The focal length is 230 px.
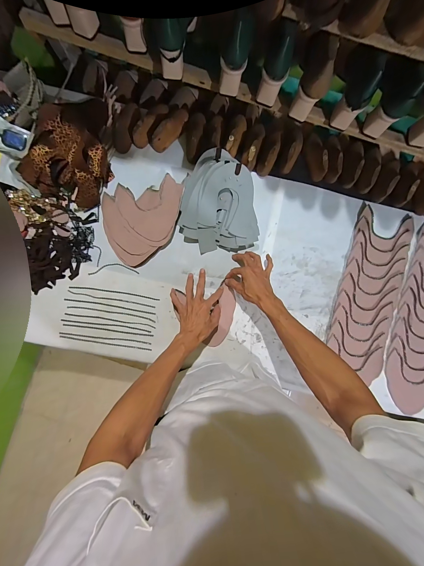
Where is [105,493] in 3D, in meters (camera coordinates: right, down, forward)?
(-0.109, 0.216, 0.238)

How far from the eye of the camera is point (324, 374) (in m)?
0.39

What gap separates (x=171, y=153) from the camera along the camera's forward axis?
0.65 meters

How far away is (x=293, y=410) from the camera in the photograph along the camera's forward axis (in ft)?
1.07

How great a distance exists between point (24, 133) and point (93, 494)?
2.550 feet

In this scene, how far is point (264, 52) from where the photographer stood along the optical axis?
49.8 cm

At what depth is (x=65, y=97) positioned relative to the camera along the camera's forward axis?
64.6 cm

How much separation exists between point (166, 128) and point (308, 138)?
0.40m

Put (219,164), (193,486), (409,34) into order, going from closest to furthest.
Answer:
(193,486), (409,34), (219,164)

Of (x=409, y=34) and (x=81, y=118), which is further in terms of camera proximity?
(x=81, y=118)

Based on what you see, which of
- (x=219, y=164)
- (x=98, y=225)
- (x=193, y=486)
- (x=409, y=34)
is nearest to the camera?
(x=193, y=486)

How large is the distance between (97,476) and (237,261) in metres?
0.50

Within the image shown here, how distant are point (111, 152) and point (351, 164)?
672 millimetres

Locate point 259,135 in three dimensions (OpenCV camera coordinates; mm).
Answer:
(124, -386, 609)

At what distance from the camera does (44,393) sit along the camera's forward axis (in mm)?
1370

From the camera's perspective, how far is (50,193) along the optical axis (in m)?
0.60

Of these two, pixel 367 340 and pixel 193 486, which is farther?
pixel 367 340

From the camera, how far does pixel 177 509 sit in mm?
199

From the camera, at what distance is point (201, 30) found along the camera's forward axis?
0.81 m

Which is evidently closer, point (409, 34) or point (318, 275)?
point (409, 34)

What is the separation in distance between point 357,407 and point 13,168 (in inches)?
34.11

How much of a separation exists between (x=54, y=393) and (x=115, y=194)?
1365 mm

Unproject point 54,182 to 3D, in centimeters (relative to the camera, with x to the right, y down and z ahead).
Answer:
(-39.4, -25.0, 57.9)
